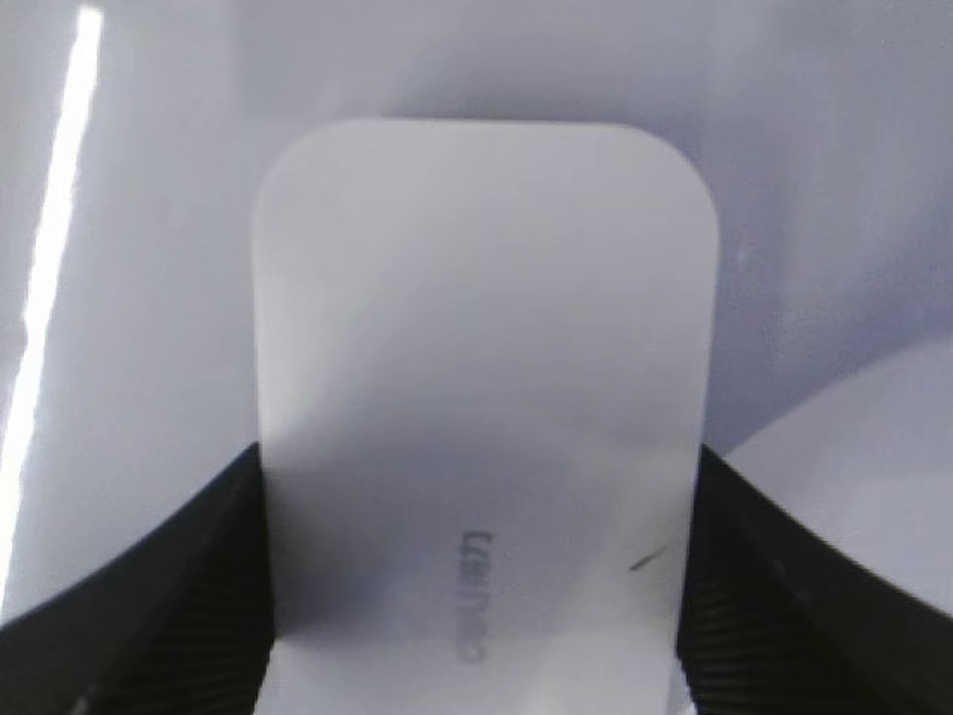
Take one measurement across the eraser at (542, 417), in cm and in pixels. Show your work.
Real size ≈ 6.0 cm
Edge pixels: (259, 417), (703, 417)
Apparent size = 703 - 259 = 444 px
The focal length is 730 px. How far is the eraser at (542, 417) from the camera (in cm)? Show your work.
Distance from the camera = focal length × real size / apparent size = 730 × 6.0 / 444 = 9.9 cm
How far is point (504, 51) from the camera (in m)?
0.111
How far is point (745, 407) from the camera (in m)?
0.128
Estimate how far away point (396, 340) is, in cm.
9.7
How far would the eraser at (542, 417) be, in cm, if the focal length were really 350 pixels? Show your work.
Distance from the camera = focal length × real size / apparent size = 350 × 6.0 / 444 = 4.7 cm
